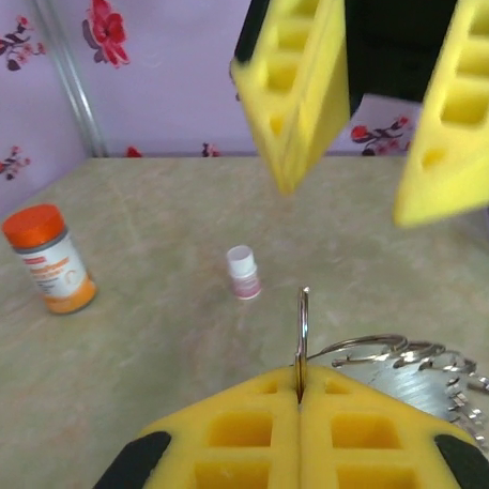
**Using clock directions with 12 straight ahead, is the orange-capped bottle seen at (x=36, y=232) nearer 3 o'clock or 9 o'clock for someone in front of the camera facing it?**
3 o'clock

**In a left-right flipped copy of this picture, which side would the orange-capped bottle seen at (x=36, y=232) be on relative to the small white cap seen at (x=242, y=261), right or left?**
right

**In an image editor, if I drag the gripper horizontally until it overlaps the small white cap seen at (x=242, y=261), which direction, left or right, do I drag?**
left

